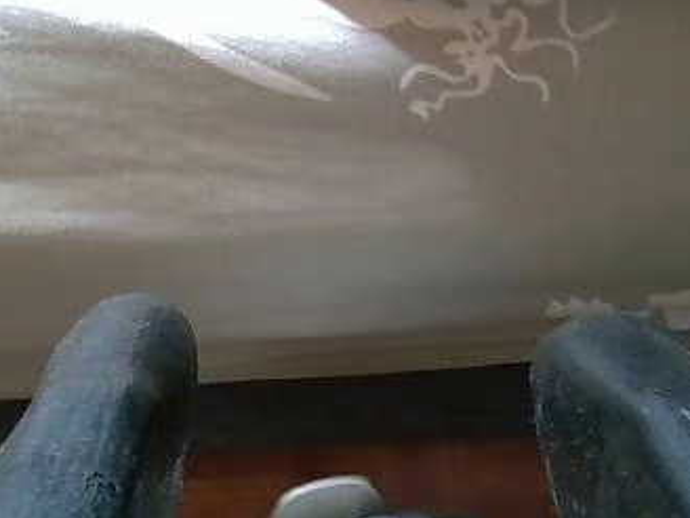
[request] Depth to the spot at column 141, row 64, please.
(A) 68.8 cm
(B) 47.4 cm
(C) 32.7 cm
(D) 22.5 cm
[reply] D
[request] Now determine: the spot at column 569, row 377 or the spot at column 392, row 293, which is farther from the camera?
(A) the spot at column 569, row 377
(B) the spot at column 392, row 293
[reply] B
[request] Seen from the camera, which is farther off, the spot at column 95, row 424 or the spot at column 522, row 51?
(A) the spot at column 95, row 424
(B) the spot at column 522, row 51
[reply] B
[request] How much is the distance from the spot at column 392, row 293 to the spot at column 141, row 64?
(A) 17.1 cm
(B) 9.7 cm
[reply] B
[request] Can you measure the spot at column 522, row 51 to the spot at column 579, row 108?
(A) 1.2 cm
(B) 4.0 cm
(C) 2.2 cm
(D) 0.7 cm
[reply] C
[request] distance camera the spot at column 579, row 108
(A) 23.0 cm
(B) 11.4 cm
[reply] A
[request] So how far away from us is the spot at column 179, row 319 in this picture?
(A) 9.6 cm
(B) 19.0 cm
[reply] A
